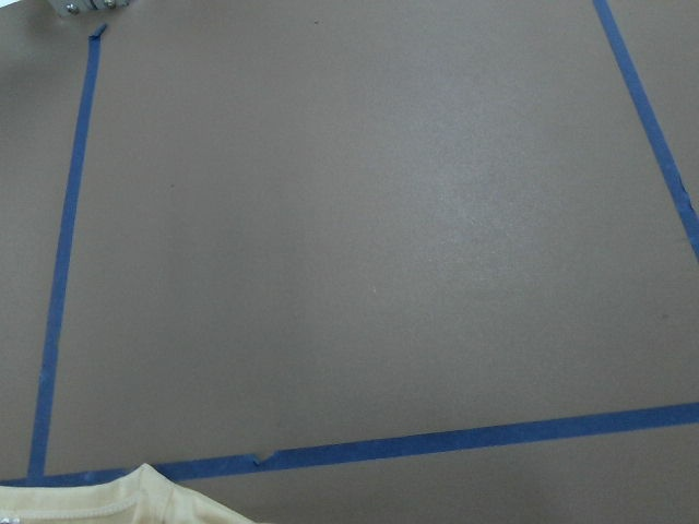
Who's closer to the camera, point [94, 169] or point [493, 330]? point [493, 330]
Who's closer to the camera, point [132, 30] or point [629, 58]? point [629, 58]
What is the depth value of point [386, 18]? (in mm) 396
